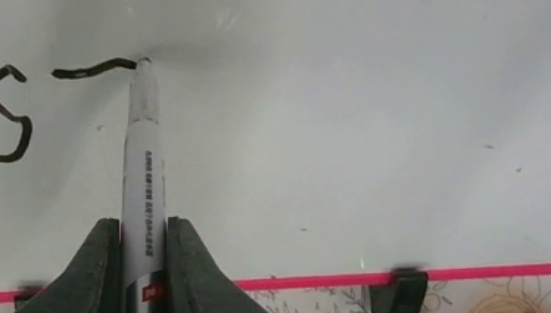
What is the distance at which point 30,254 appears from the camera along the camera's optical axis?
0.778 ft

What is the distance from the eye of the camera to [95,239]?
0.402 feet

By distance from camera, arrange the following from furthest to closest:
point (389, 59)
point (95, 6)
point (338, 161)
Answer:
point (338, 161) → point (389, 59) → point (95, 6)

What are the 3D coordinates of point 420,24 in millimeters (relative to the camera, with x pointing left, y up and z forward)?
(-42, 39, 202)

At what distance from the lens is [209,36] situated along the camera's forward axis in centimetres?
19.0

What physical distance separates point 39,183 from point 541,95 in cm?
17.2

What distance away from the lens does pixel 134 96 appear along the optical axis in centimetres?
17.3

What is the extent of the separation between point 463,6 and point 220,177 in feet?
0.31

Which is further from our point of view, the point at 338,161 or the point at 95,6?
the point at 338,161

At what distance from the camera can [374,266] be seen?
0.28 metres

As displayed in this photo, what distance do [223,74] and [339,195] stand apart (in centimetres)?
7.2

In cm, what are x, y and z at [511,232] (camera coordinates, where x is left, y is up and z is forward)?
(-9.1, -3.0, 27.4)

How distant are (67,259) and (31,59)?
0.09 m

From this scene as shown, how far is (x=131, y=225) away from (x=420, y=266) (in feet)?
0.57

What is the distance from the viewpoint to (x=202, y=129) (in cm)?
21.3

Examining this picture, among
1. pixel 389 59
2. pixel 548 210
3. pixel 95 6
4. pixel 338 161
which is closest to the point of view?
pixel 95 6

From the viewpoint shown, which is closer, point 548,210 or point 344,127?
point 344,127

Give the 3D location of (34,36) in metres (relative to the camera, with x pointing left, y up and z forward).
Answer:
(0.071, 0.036, 0.178)

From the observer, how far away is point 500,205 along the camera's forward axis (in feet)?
0.86

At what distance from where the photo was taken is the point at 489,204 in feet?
0.86

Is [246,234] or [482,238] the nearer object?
[246,234]

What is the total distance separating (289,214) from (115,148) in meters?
0.07

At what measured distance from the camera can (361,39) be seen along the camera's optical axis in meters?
0.20
